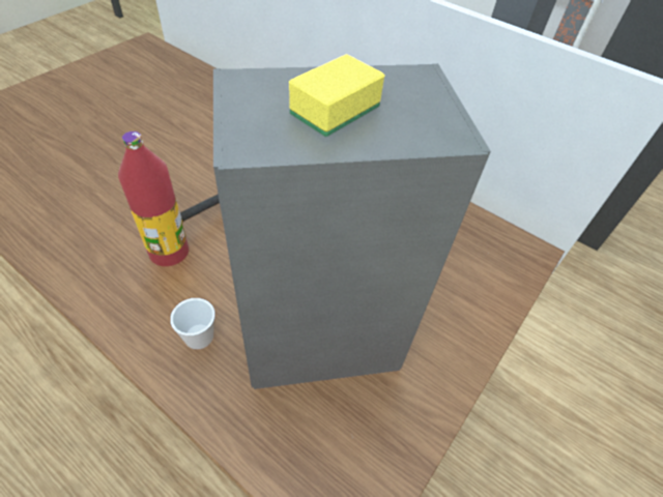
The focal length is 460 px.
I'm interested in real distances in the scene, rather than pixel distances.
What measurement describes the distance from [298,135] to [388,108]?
116 mm

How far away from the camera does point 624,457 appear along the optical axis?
148.7cm

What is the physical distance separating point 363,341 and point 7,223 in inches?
34.33

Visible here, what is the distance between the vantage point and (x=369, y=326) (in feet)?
2.382

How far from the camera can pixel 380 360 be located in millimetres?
831

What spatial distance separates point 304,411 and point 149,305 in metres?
0.384

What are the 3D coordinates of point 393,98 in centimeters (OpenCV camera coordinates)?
(7.2, -17.5, 53.6)

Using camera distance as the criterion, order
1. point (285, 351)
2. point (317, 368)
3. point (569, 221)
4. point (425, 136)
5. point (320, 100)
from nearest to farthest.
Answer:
point (320, 100)
point (425, 136)
point (285, 351)
point (317, 368)
point (569, 221)

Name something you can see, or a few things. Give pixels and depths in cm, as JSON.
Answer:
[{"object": "bottle", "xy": [152, 202], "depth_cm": 85.7}, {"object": "cup", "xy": [194, 321], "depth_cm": 90.0}, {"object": "sponge", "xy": [335, 94], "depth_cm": 46.1}]

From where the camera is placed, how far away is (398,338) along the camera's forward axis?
77.3cm

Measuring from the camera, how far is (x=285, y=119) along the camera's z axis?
1.629ft

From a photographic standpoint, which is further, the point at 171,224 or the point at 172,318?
the point at 171,224

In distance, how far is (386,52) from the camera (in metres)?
1.171

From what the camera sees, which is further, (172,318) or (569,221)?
(569,221)

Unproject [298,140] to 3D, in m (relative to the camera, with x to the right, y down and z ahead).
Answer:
(-0.034, -0.112, 0.475)

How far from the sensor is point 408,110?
0.523m

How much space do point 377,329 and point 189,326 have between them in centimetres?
38.8

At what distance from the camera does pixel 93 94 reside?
1394 mm
